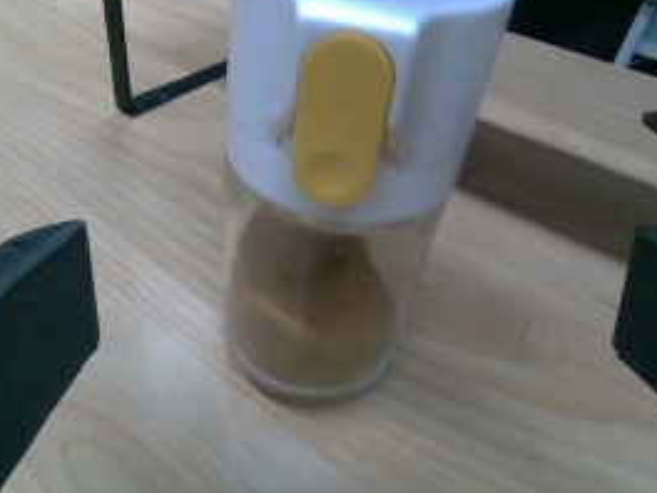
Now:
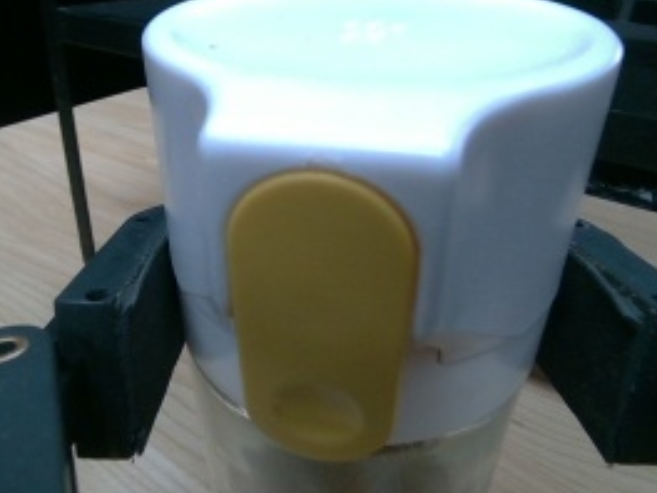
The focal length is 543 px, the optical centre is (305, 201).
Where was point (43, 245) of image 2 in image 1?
[68, 86]
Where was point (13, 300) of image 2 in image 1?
[38, 139]
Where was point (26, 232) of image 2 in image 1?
[48, 72]
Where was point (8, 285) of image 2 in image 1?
[31, 124]
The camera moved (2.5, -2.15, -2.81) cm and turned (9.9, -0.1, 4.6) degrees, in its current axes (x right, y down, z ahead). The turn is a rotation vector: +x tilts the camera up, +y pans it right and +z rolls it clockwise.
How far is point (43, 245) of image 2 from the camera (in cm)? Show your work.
Match in image 1: (68, 86)
Lens distortion: small
Without the rotation = (68, 86) rotated by (-9.9, 0.1, -4.6) degrees = (69, 200)
Shift in y = 200 - 245 = -45 px
Pixels from centre = 200 - 201 = -1 px
Depth = (focal length * move down - pixels from centre * move ahead) / shift = (543 * (-2.15) - (-1) * (-2.81)) / (-45) = (-1167.45 - 2.81) / (-45) = -1170.26 / (-45) = 26.0 cm
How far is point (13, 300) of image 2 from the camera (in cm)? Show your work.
Match in image 1: (38, 139)
Lens distortion: small
Without the rotation = (38, 139) rotated by (-9.9, 0.1, -4.6) degrees = (39, 255)
Shift in y = 255 - 300 = -45 px
Pixels from centre = 255 - 201 = 54 px
Depth = (focal length * move down - pixels from centre * move ahead) / shift = (543 * (-2.15) - 54 * (-2.81)) / (-45) = (-1167.45 - (-151.74)) / (-45) = -1015.71 / (-45) = 22.6 cm
